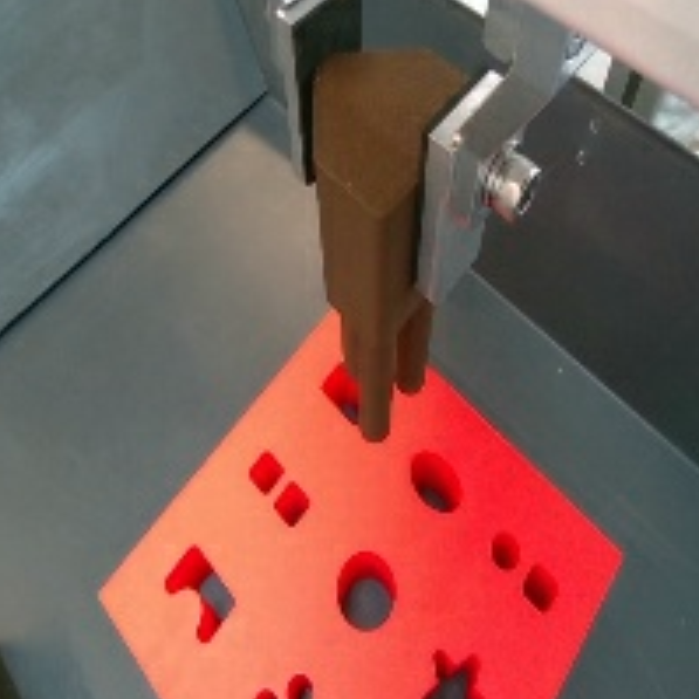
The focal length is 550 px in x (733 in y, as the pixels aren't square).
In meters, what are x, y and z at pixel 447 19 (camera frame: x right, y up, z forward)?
(0.062, 0.156, 0.337)

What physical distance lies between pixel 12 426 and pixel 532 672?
0.404 metres

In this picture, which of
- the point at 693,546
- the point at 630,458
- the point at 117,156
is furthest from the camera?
the point at 117,156

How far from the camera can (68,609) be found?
38.3cm

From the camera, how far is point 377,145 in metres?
0.122

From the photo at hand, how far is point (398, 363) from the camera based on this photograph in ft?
0.650

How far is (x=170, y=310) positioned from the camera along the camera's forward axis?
1.563 feet

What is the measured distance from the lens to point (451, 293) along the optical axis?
47.1 centimetres

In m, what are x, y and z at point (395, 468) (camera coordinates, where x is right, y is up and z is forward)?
(0.030, -0.058, 0.362)

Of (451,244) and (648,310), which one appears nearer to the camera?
(451,244)

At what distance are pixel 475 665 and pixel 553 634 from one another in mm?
47

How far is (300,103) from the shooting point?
13.8 cm

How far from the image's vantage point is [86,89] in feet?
1.563

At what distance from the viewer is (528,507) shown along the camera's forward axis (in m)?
0.348

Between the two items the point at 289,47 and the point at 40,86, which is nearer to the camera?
the point at 289,47

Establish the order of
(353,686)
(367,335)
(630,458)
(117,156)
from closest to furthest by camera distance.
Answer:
1. (367,335)
2. (353,686)
3. (630,458)
4. (117,156)

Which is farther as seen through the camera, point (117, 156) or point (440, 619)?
point (117, 156)

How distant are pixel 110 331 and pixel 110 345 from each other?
1.1cm

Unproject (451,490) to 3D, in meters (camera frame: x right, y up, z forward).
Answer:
(0.069, -0.071, 0.374)

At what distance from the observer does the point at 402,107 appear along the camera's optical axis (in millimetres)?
127

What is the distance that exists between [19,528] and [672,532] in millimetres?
472

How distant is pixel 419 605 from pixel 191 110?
408mm

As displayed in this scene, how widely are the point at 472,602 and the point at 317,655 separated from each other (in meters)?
0.093
